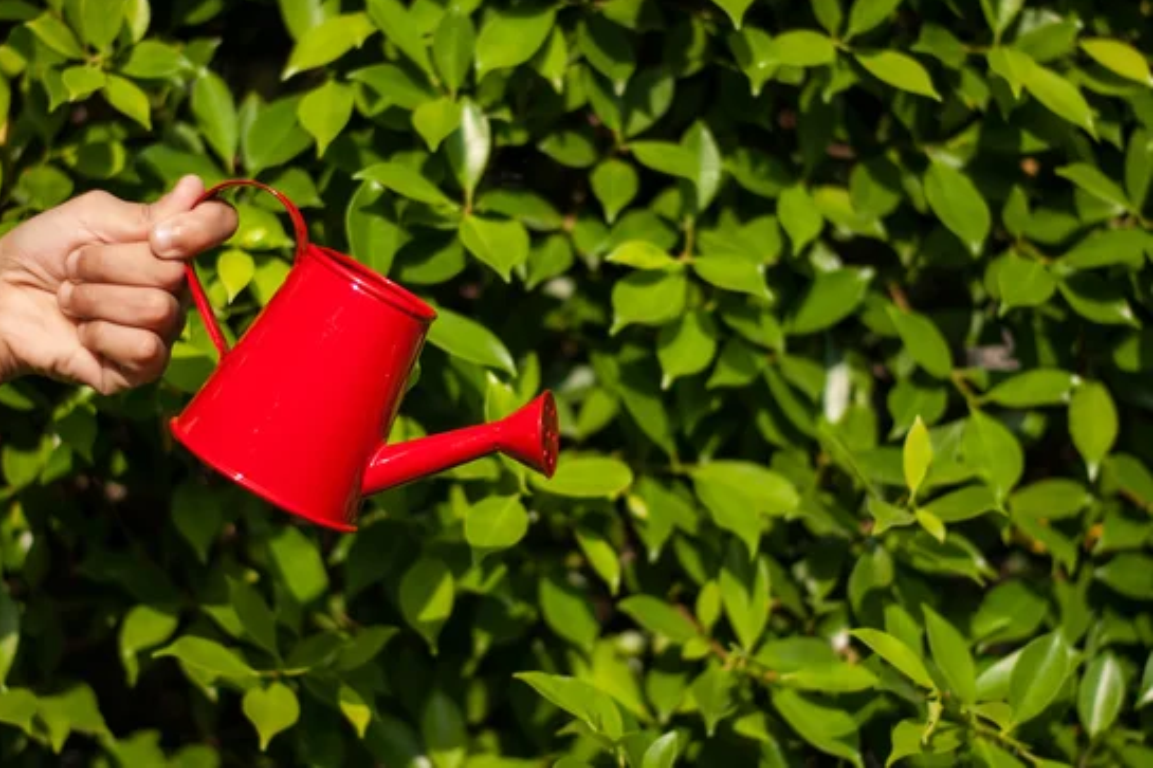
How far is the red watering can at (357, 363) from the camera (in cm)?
137.9
